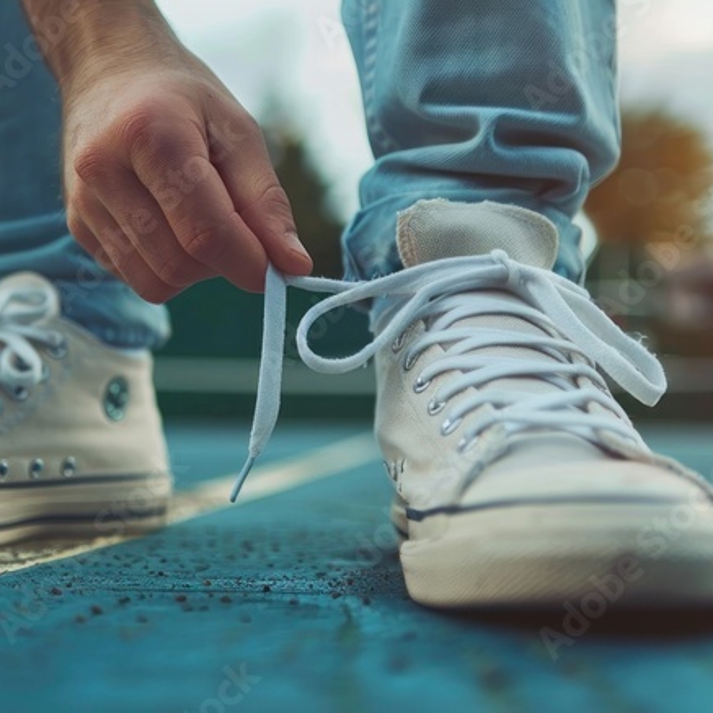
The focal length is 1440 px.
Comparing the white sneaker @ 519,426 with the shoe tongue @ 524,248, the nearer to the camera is the white sneaker.
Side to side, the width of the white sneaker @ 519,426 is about 10.6 centimetres.
